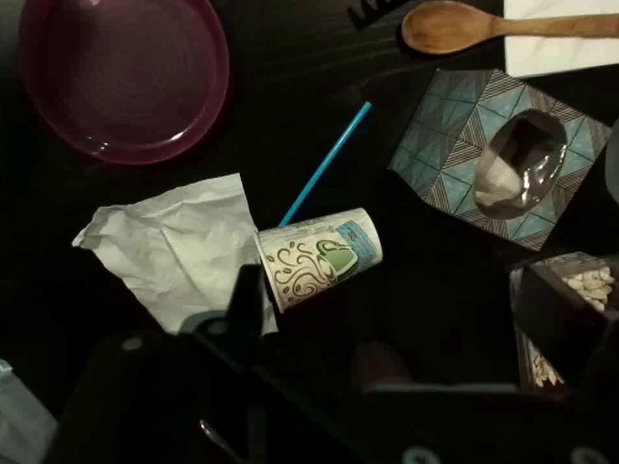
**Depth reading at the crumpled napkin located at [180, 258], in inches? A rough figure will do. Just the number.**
19

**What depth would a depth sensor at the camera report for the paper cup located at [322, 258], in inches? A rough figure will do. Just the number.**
18

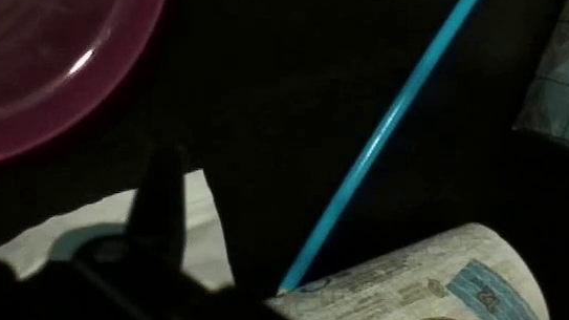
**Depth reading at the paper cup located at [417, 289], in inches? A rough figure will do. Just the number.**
12

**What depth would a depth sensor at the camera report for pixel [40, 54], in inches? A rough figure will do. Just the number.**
12

